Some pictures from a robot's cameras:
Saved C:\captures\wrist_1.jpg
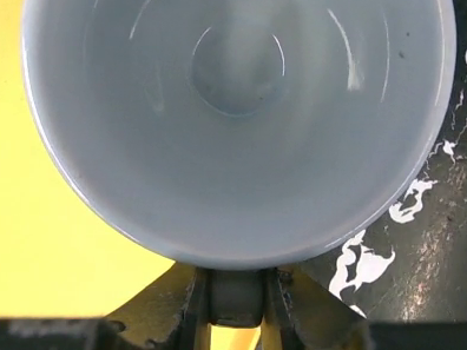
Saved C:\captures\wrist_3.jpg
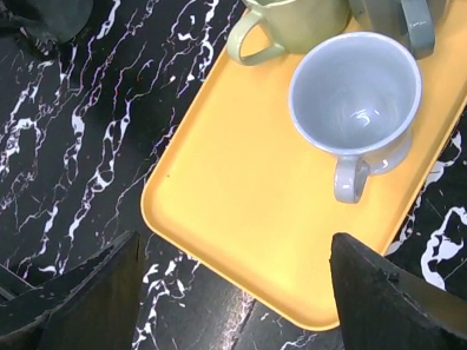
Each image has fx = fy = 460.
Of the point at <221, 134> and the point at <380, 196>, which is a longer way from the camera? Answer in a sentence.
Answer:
The point at <221, 134> is more distant.
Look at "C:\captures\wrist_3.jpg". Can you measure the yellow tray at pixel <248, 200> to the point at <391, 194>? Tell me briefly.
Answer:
About 12.1 cm.
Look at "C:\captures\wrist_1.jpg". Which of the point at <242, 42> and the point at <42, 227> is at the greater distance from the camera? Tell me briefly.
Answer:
Farther: the point at <42, 227>
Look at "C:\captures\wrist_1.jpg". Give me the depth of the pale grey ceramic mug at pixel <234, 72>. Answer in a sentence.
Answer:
I'd say 11.7 cm.
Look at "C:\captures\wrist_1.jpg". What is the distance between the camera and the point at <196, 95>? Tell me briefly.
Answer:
11.9 cm from the camera.
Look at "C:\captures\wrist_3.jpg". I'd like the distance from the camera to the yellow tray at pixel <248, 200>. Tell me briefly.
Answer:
About 40.8 cm from the camera.
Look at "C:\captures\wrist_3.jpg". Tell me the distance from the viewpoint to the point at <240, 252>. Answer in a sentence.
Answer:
The depth is 39.9 cm.
